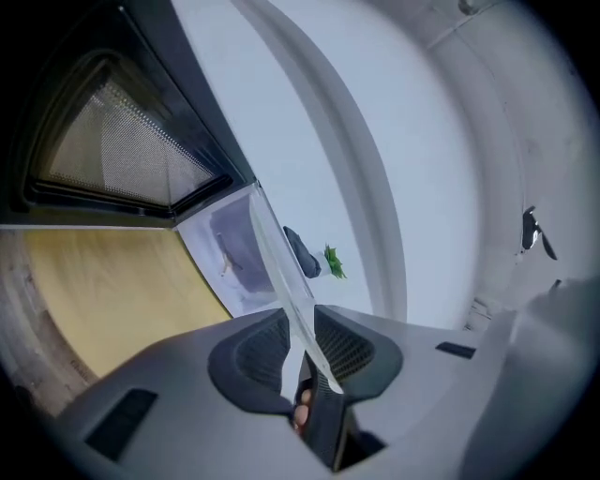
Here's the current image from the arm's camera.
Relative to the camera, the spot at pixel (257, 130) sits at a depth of 55 cm.
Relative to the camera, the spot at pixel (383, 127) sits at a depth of 44 cm.
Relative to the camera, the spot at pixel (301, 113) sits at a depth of 54 cm.
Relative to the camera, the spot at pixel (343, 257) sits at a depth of 70 cm.
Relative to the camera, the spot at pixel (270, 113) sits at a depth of 53 cm.
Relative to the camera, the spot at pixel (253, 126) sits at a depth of 54 cm.
